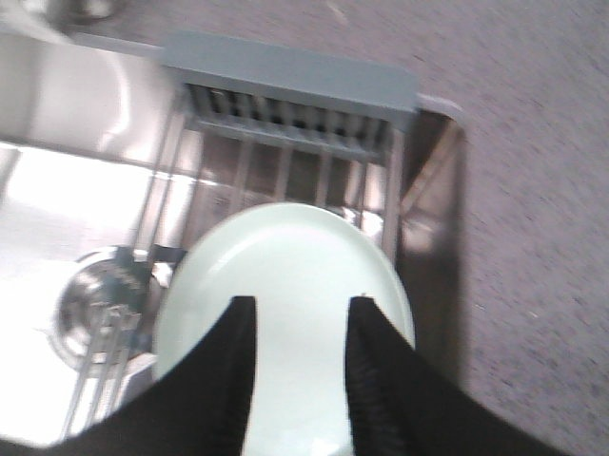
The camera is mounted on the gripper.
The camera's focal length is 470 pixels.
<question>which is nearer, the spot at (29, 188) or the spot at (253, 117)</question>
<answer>the spot at (253, 117)</answer>
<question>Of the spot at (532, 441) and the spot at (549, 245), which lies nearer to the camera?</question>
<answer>the spot at (532, 441)</answer>
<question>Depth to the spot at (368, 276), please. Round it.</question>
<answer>about 32 cm</answer>
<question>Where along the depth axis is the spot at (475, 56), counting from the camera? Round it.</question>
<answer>about 39 cm</answer>
